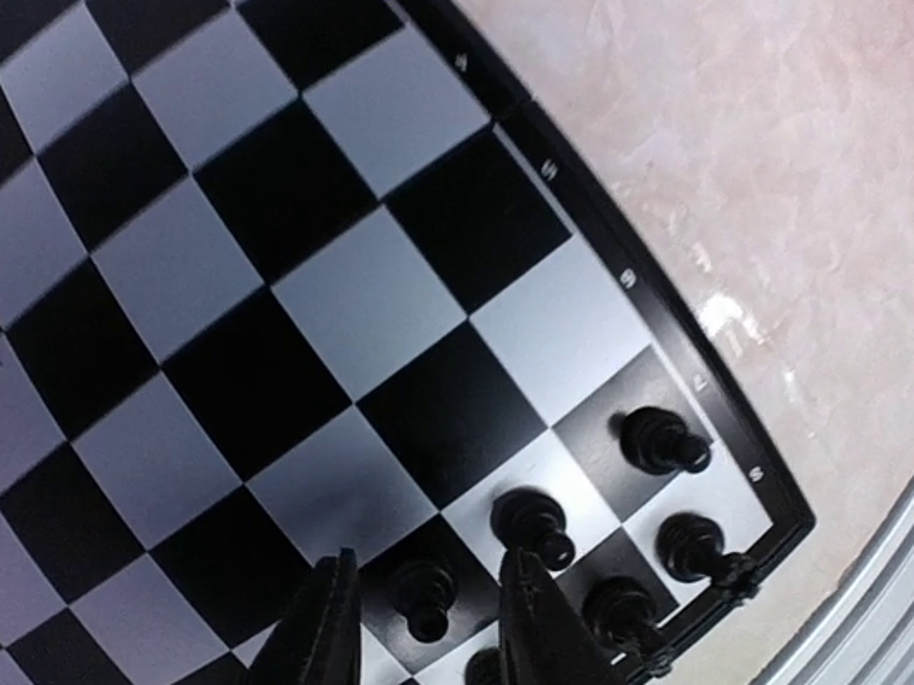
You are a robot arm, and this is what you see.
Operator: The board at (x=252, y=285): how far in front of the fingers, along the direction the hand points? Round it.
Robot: 2 inches
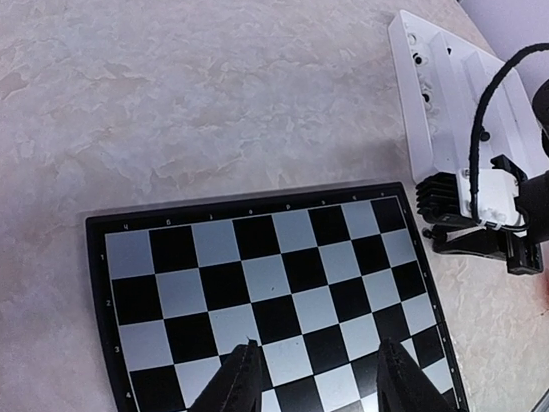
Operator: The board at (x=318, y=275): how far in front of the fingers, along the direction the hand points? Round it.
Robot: 6 inches
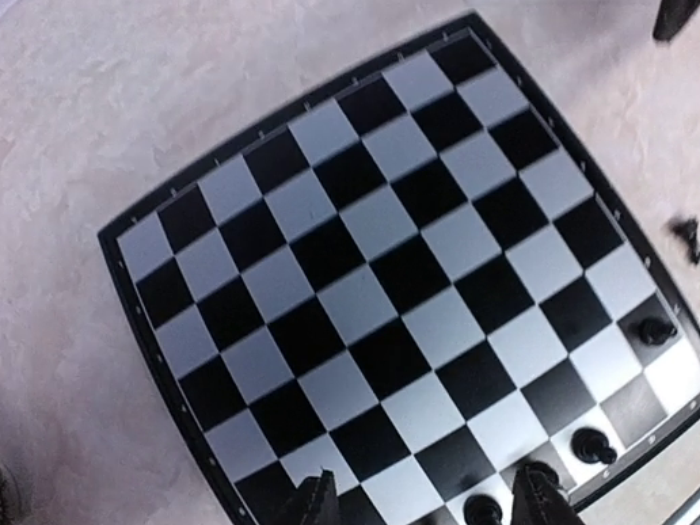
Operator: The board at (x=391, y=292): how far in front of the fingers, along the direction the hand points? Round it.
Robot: 6 inches
